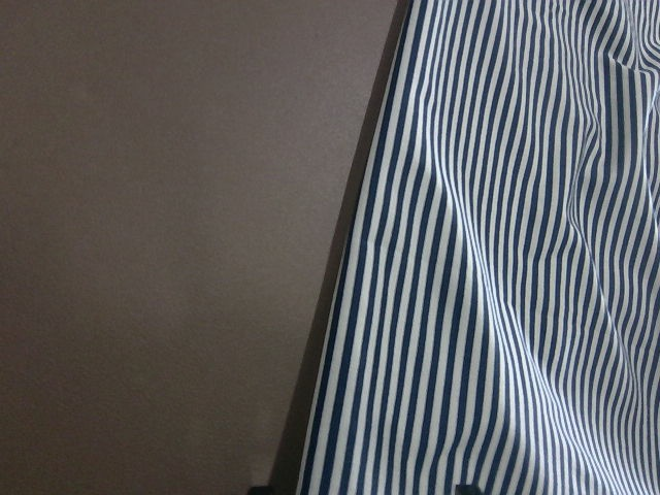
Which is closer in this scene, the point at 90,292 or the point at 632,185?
the point at 90,292

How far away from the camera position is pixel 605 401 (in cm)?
23.4

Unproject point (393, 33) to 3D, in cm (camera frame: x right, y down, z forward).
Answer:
(2.8, -9.6, 21.3)

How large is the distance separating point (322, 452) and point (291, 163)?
0.339 feet

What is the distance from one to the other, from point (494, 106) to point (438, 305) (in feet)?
0.36

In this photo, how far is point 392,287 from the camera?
0.18m

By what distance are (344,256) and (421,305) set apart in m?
0.04

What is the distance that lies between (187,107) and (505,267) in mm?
152

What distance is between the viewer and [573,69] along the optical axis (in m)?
0.27

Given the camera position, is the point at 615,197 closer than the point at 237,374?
No

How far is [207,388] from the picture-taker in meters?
0.15

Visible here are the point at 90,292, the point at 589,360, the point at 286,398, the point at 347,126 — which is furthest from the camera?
the point at 589,360

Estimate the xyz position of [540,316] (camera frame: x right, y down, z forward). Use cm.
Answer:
(9.7, 3.0, 22.2)

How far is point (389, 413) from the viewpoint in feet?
0.58

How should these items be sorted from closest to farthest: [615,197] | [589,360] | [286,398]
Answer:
[286,398]
[589,360]
[615,197]

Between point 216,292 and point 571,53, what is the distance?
240 millimetres

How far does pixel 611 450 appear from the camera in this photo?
230mm

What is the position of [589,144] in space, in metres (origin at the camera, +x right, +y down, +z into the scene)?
(0.139, -0.057, 0.258)

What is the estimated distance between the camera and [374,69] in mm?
205

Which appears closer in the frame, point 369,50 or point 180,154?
point 180,154

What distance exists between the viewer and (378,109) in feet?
0.66

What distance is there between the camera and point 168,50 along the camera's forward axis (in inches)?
6.47

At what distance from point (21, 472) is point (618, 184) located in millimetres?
285
